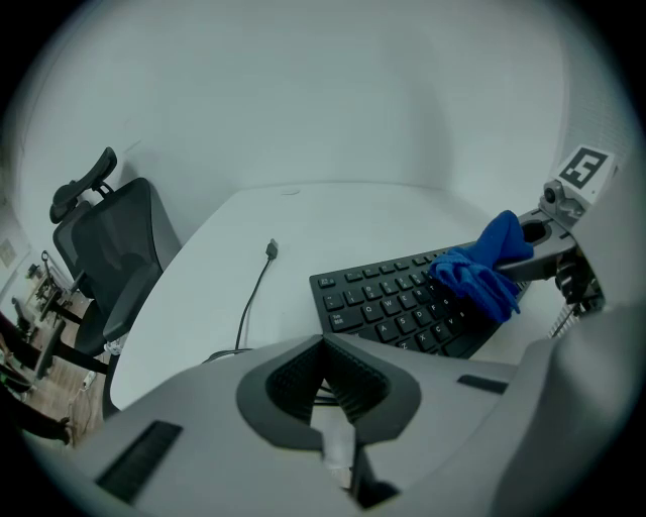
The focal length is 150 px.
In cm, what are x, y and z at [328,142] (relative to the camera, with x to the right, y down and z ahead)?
(1.4, -36.2, 41.1)

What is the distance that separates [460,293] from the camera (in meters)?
0.12

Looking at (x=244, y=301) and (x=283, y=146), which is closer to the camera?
(x=244, y=301)

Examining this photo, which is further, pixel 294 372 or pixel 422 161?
pixel 422 161

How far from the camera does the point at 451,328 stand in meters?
0.11

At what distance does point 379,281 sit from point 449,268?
0.241 ft

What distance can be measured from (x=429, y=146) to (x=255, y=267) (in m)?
0.67

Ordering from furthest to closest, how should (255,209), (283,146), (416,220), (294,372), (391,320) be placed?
(283,146), (255,209), (416,220), (391,320), (294,372)

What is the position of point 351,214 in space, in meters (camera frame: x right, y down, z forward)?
(0.057, -0.091, 0.306)

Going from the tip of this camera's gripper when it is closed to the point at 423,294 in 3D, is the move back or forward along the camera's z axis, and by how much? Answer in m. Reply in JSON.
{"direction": "forward", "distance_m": 0.024}

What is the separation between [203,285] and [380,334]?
216 mm

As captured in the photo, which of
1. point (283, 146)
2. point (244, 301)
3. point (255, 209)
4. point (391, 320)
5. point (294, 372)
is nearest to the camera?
point (294, 372)

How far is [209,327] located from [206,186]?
0.55 meters

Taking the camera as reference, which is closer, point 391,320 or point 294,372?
point 294,372

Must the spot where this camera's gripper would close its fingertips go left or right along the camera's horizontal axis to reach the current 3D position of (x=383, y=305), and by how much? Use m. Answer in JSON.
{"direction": "right", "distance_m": 0.045}

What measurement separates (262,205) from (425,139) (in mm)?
588

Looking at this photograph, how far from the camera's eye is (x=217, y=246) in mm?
235

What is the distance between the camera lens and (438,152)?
424 mm

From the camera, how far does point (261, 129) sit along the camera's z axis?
36.3cm

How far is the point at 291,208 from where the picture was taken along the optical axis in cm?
33.5

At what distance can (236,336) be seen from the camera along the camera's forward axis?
127 mm

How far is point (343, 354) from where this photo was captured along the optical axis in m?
0.08

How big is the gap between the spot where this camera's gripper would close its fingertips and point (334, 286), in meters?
0.04

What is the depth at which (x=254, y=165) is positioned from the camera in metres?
0.43

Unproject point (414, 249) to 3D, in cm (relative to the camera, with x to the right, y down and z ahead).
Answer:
(14.2, -1.3, 22.0)

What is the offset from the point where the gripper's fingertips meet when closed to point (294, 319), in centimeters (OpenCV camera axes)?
(-3.7, 0.7, 3.3)
